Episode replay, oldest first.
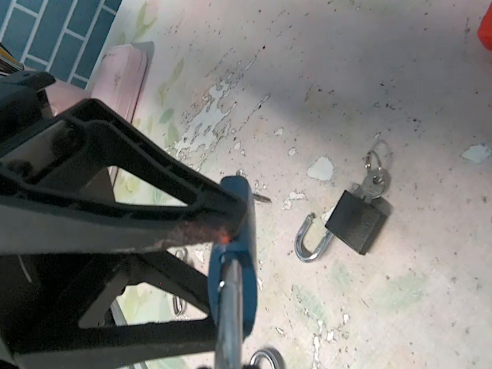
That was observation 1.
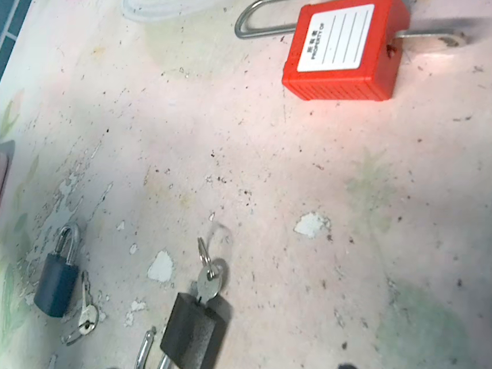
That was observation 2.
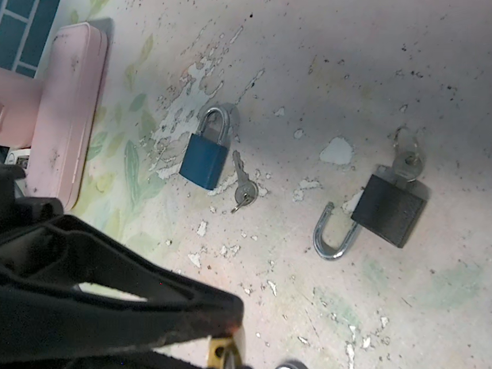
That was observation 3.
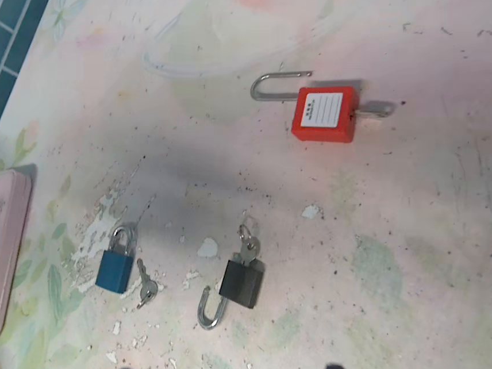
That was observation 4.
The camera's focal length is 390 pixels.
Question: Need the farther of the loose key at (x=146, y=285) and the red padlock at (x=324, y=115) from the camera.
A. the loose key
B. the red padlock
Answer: A. the loose key

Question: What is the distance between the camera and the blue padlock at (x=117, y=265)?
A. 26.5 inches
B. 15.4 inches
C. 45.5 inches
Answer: B. 15.4 inches

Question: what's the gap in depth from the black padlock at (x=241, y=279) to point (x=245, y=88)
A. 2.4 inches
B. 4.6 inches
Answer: A. 2.4 inches

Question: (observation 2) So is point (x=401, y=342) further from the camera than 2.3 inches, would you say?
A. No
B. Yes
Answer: B. Yes

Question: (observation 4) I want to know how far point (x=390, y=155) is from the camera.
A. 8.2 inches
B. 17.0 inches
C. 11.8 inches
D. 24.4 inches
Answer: C. 11.8 inches

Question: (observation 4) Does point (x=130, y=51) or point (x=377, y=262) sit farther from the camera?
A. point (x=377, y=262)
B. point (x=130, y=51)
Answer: B. point (x=130, y=51)

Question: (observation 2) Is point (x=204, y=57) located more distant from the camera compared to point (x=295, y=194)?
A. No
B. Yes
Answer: B. Yes

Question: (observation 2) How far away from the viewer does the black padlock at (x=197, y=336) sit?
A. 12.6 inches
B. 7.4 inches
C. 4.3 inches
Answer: B. 7.4 inches

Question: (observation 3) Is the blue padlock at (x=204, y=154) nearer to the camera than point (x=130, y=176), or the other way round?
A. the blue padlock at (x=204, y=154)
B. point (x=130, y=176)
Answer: A. the blue padlock at (x=204, y=154)

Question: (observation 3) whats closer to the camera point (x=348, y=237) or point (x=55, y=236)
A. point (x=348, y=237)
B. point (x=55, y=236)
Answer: B. point (x=55, y=236)

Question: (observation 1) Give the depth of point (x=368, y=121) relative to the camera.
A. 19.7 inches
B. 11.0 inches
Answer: B. 11.0 inches

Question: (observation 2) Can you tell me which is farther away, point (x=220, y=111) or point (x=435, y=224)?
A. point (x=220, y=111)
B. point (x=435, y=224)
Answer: A. point (x=220, y=111)

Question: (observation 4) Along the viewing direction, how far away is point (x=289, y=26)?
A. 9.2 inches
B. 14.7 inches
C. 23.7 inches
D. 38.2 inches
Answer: B. 14.7 inches

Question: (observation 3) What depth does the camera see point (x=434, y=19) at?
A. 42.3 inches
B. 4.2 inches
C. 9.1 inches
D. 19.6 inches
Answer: C. 9.1 inches

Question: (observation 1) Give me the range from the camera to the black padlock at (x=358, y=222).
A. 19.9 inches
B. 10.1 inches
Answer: B. 10.1 inches

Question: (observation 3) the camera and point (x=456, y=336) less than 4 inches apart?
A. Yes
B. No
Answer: B. No

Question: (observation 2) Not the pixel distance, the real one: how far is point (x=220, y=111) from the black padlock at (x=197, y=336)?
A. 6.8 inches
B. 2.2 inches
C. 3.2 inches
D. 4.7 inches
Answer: D. 4.7 inches

